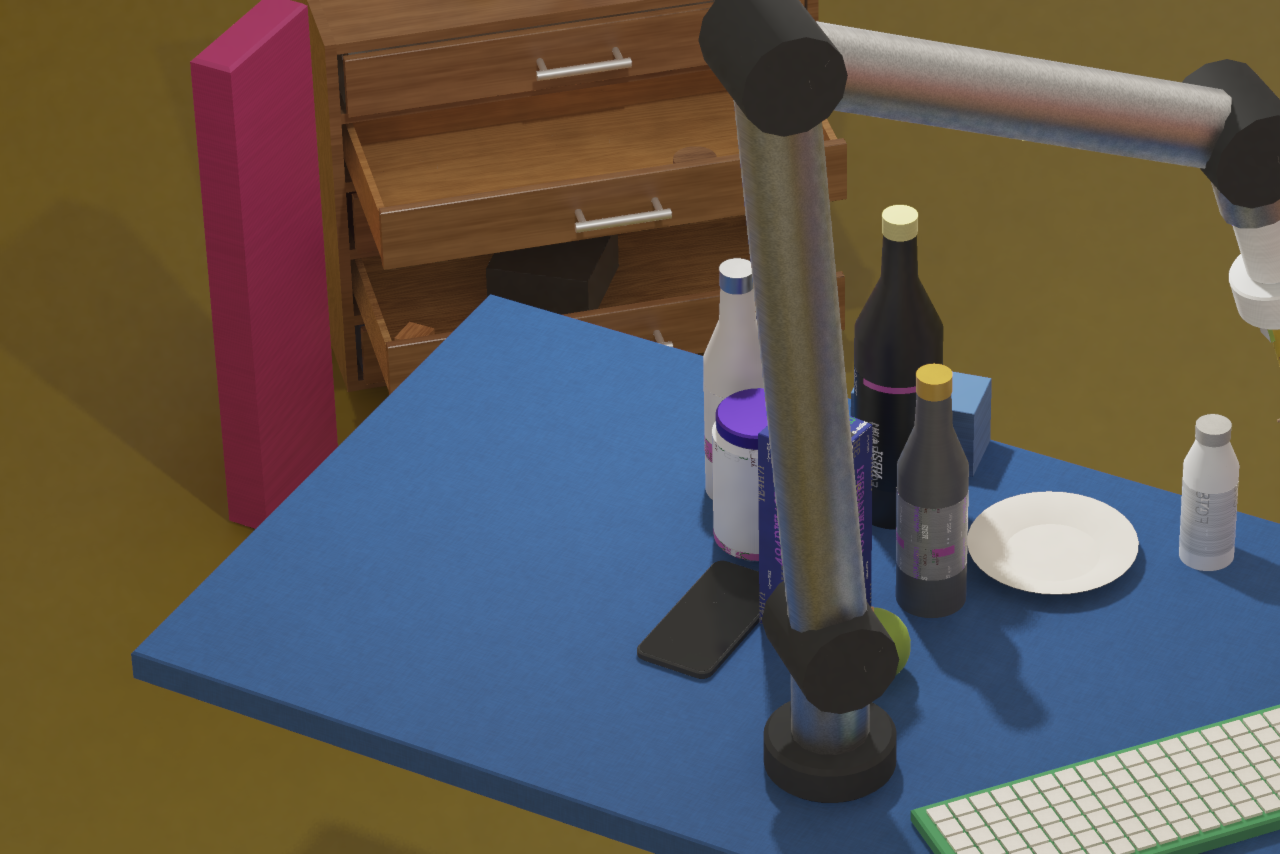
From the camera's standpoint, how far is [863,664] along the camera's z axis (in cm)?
397.8

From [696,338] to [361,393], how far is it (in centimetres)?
41.3

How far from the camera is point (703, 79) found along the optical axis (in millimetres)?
5704

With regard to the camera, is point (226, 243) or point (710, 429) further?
point (226, 243)

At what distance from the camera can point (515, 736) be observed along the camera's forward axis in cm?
412.3

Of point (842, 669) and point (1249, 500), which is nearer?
point (842, 669)

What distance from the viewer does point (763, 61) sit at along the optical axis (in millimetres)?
3621

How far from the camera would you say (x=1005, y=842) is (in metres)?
3.975

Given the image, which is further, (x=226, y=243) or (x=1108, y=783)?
(x=226, y=243)

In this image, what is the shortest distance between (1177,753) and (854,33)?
72.4 centimetres

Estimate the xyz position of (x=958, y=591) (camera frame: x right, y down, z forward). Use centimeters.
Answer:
(26.9, 13.9, 423.6)

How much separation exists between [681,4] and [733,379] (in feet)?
4.370

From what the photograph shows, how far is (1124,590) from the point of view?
4.267 meters

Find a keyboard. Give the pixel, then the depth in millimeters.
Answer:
(1127,799), 4015 millimeters

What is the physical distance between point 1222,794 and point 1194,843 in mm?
62

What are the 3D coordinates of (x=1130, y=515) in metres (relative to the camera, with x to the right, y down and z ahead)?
(0.426, 0.077, 4.353)

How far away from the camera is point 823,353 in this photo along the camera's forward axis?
3807 millimetres

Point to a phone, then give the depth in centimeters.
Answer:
(706, 622), 422.9 centimeters

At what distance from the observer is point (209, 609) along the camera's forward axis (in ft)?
14.016
